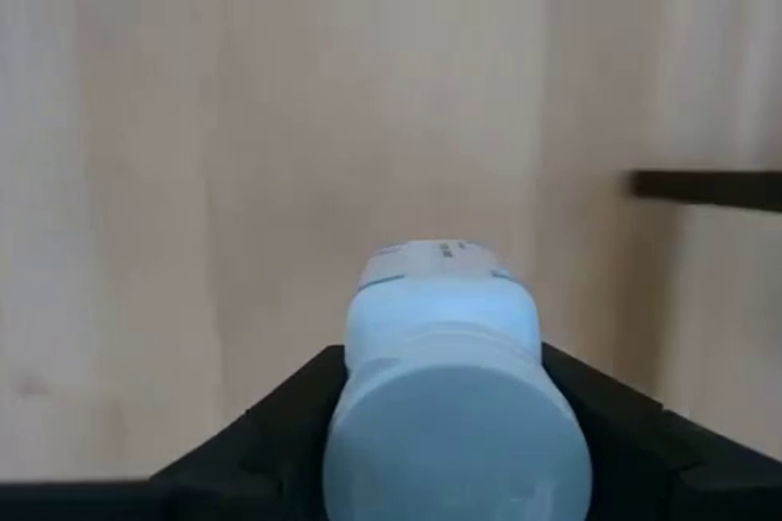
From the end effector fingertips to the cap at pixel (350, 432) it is 4 centimetres.
